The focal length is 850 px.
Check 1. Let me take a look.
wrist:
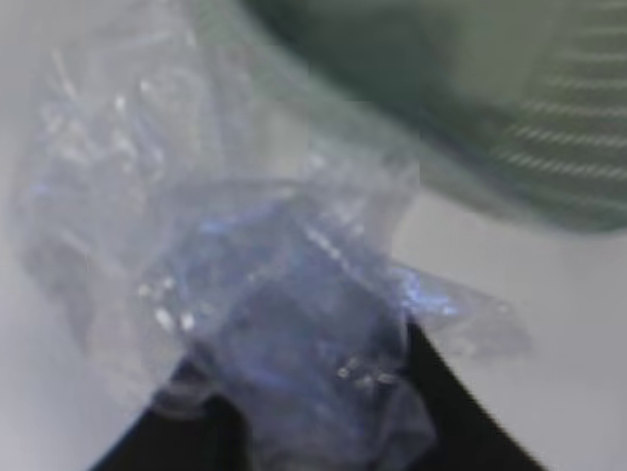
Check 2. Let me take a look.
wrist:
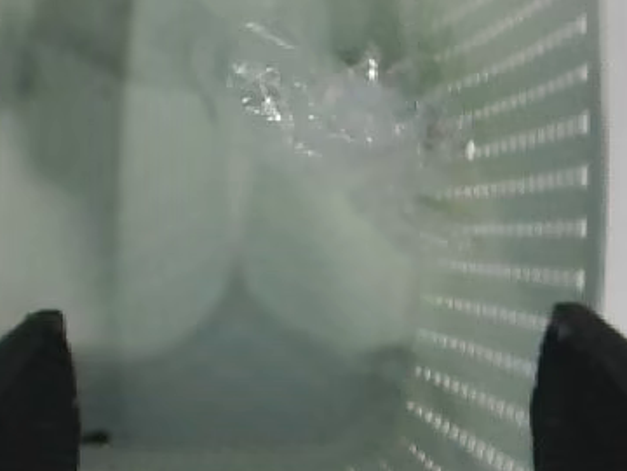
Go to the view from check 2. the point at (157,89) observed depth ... 9.7 in.
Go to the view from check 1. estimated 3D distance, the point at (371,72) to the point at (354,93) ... 0.4 in.
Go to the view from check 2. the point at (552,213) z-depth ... 10.5 in.
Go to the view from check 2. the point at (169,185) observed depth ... 9.7 in.
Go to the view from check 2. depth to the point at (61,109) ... 9.5 in.
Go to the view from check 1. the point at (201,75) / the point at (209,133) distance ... 0.7 in.
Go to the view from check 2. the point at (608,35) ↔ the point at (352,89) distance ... 3.5 in.
